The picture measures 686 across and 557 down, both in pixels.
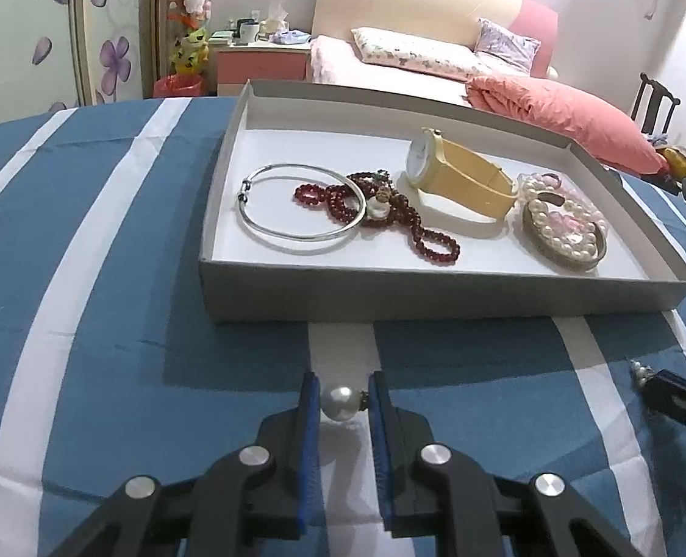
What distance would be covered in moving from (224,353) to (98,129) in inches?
10.11

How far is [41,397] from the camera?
0.356 ft

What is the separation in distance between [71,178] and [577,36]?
285.8 cm

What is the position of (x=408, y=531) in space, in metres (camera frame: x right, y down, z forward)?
(0.013, 0.050, 0.061)

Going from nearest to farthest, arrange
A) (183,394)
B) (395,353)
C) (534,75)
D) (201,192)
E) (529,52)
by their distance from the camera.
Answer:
(183,394), (395,353), (201,192), (529,52), (534,75)

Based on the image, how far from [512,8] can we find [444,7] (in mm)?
449

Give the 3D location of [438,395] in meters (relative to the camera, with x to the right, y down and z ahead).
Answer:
(0.038, 0.047, 0.142)

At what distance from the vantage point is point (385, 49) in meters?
1.491

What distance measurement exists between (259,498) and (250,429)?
0.060 metres

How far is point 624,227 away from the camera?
0.265 meters

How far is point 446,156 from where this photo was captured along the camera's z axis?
24.9 centimetres

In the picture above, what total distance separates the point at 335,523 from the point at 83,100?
5.191 ft

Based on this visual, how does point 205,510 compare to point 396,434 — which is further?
point 396,434

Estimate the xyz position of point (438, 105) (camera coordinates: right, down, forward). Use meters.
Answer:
(0.083, -0.153, 0.297)

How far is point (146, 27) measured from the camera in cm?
144.9

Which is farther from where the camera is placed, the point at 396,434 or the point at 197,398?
the point at 197,398

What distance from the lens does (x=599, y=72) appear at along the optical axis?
196.0 cm

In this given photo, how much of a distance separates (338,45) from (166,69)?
0.963m

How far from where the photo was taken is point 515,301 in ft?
0.531

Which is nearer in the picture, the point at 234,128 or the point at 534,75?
the point at 234,128

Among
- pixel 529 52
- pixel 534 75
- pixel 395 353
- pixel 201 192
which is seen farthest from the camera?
pixel 534 75

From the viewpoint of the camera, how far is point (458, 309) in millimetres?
161

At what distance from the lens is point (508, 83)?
112.6 cm
